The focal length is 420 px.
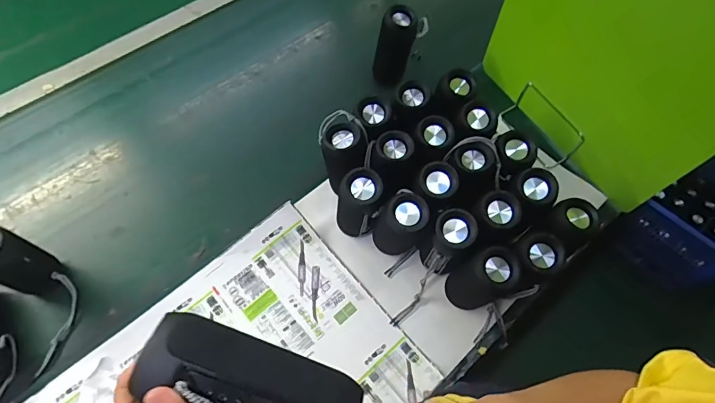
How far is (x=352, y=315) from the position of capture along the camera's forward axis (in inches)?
25.76

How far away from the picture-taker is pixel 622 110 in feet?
2.051

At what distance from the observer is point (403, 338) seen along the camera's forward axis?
2.093ft

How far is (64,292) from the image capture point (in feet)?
2.146

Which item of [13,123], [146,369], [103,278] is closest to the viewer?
[146,369]

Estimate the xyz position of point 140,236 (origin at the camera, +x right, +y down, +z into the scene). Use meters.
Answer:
(-0.375, 0.061, 0.721)

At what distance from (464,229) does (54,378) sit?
623mm

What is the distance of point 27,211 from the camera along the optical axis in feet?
2.385

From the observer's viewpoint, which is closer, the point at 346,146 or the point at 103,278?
the point at 346,146

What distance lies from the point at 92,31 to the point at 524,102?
1.034m

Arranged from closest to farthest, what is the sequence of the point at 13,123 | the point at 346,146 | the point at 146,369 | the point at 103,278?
the point at 146,369
the point at 346,146
the point at 103,278
the point at 13,123

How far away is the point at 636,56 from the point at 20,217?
0.976 m

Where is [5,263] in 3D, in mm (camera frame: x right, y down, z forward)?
(-468, 82, 554)

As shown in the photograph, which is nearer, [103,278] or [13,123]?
[103,278]

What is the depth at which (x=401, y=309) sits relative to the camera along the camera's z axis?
665mm

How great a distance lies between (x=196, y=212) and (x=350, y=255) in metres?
0.286

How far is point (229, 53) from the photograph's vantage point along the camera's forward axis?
3.083 ft

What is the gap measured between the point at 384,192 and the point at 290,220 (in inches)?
6.88

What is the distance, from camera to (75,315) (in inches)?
25.67

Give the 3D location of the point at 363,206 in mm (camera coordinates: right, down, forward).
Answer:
(9, 7, 591)

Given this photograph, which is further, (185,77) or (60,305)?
(185,77)

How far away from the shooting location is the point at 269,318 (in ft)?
2.129

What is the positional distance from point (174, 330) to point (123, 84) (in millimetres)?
765
